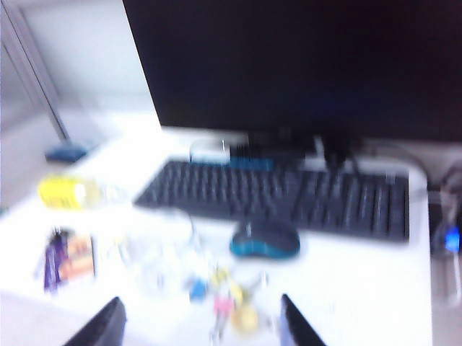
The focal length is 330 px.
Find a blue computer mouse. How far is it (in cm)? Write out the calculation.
Pixel: (262, 238)
Edge pixels: (233, 236), (298, 240)
Size in the image = sqrt((298 - 233)^2 + (240 - 236)^2) = 65 px
Physical size: about 8.9 cm
Depth = focal length * physical size / size in the image = 330 * 8.9 / 65 = 45.2 cm
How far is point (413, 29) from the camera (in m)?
0.394
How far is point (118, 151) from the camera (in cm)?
81.4
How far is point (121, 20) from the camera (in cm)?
71.7
